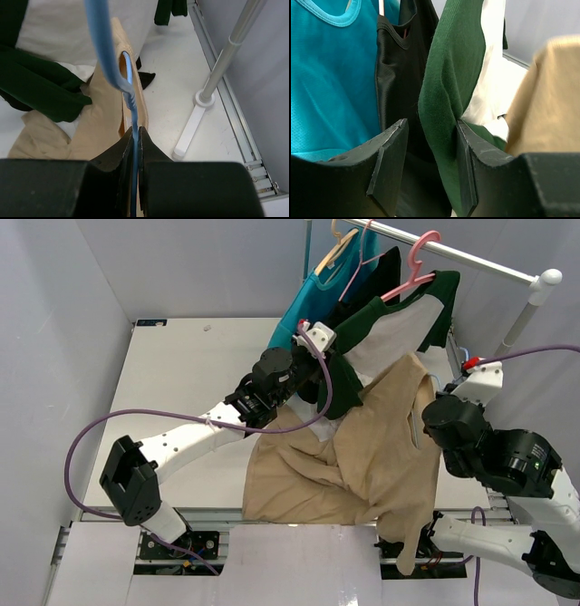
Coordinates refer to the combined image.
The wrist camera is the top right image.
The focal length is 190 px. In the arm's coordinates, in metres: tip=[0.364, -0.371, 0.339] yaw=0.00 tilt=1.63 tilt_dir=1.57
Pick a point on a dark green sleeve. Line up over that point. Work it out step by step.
Dark green sleeve: pixel (445, 95)
Where the gripper would land: (430, 123)
Offset right in the image: about 0.014 m
Offset up in the image: about 0.000 m
Image right, in the arm's axes = (cos(yaw), sin(yaw)) = (cos(0.00), sin(0.00)) = (1.000, 0.000)
Image up, in the arm's axes = (-sin(yaw), cos(yaw)) = (0.000, 1.000)
Move = offset right * image right + offset up * image up = 0.014 * (1.000, 0.000) + 0.000 * (0.000, 1.000) = (0.014, 0.000) m
Target = tip + move = (0.364, -0.371) + (0.014, 0.000) = (0.378, -0.371) m
Length of the move = sqrt(0.014^2 + 0.000^2) = 0.014 m
Lined up before the move (within 0.02 m)? 0.014 < 0.02, so yes
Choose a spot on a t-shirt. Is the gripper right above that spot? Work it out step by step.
T-shirt: pixel (558, 100)
Where the gripper would land: (430, 123)
Offset right in the image: about 0.153 m
Offset up in the image: about 0.081 m
Image right, in the arm's axes = (cos(yaw), sin(yaw)) = (cos(0.00), sin(0.00)) = (1.000, 0.000)
Image up, in the arm's axes = (-sin(yaw), cos(yaw)) = (0.000, 1.000)
Move = offset right * image right + offset up * image up = 0.153 * (1.000, 0.000) + 0.081 * (0.000, 1.000) = (0.153, 0.081) m
Target = tip + move = (0.364, -0.371) + (0.153, 0.081) = (0.517, -0.290) m
Length of the move = sqrt(0.153^2 + 0.081^2) = 0.173 m
Lined up (within 0.02 m)? 0.173 >= 0.02, so no
